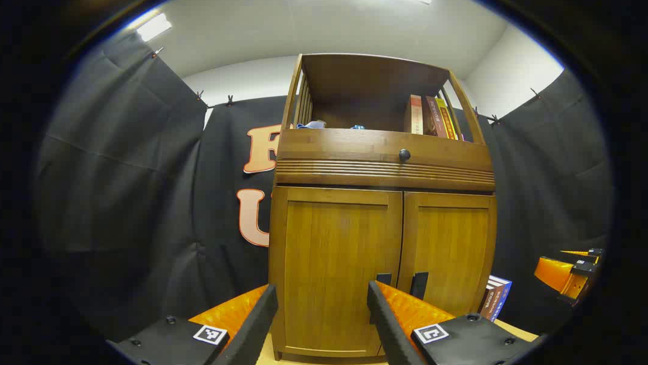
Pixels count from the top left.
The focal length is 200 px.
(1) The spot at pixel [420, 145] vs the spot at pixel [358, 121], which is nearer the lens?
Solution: The spot at pixel [420, 145].
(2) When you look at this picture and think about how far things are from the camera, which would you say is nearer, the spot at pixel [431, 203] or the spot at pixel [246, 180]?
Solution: The spot at pixel [431, 203].
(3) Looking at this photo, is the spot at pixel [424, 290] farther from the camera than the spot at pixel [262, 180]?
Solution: No.
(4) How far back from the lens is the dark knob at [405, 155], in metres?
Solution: 0.410 meters.
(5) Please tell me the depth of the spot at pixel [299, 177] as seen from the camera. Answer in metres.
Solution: 0.447 meters.
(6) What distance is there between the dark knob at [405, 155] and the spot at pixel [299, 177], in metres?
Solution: 0.251 meters.
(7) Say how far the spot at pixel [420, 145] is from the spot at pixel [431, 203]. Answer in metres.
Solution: 0.165 meters.
